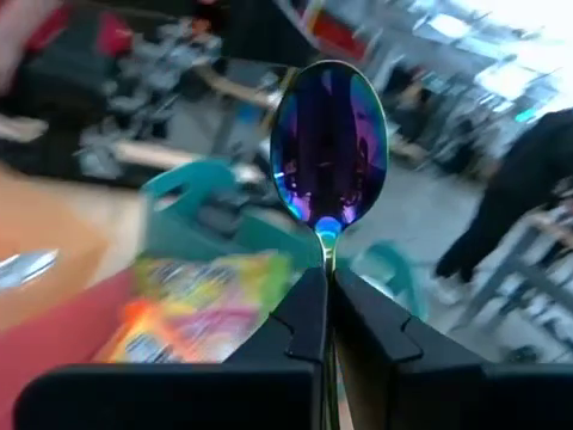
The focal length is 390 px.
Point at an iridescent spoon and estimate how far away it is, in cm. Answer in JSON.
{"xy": [328, 149], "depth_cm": 11.2}
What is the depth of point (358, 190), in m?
0.112
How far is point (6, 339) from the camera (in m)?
0.230
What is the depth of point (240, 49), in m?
0.222
